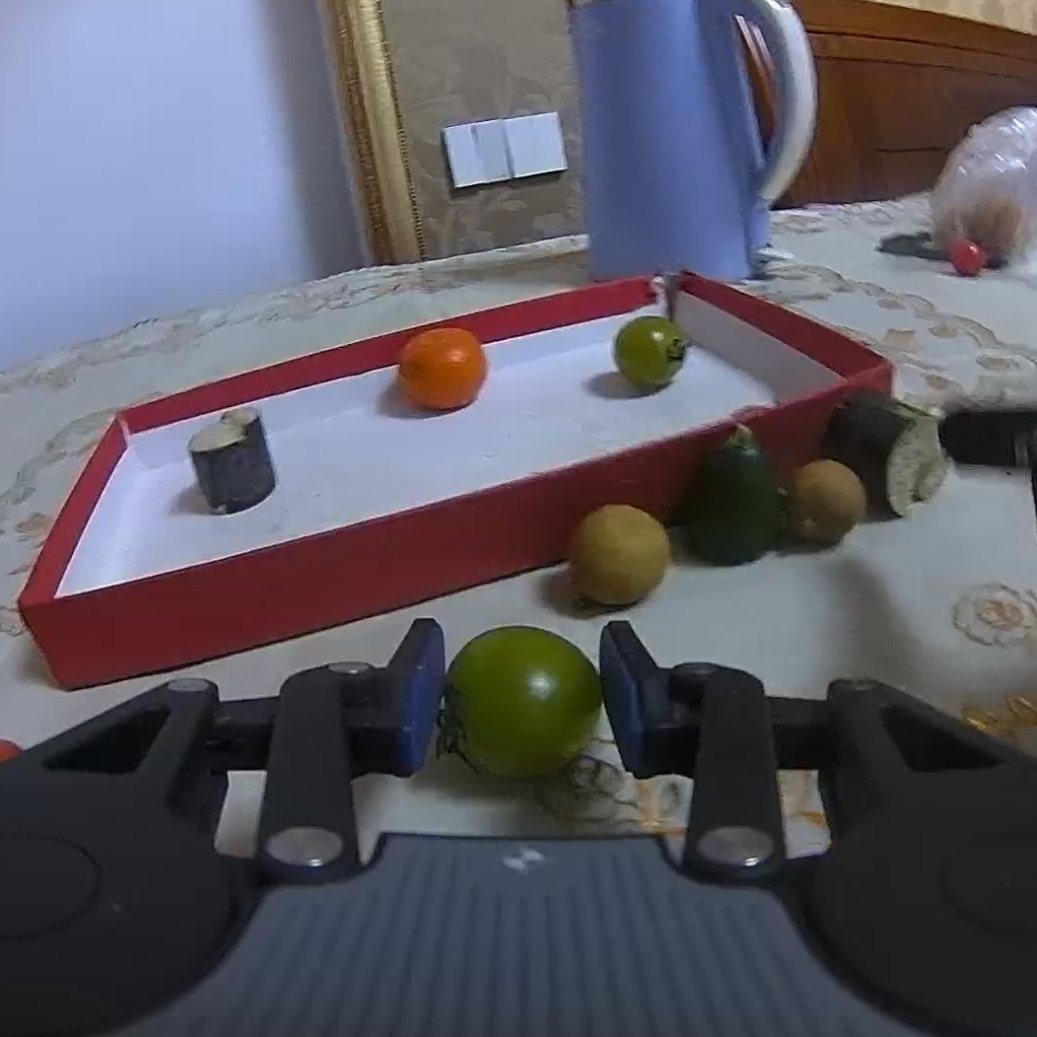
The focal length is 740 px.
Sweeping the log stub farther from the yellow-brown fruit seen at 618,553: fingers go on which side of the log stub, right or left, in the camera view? left
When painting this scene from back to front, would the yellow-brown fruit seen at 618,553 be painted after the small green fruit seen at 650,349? yes
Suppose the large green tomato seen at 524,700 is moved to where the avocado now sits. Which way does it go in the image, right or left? right
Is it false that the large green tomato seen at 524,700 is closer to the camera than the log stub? no
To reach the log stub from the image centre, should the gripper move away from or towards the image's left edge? away from
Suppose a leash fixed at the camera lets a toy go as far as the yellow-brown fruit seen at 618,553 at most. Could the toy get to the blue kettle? no
